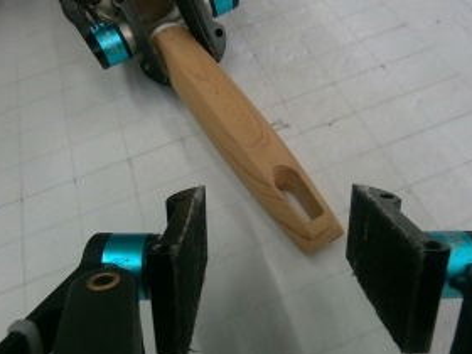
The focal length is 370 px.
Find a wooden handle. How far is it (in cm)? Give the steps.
Pixel: (252, 147)
Endpoints: (223, 154), (265, 121)
Span in the image = √((265 - 223)² + (154 - 121)²) = 53 px
True span ≈ 2.0 cm
Distance from the camera = focal length × true span / span in the image = 370 × 2.0 / 53 = 14.0 cm
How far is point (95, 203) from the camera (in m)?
0.15
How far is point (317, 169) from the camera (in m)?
0.14
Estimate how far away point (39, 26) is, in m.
0.22
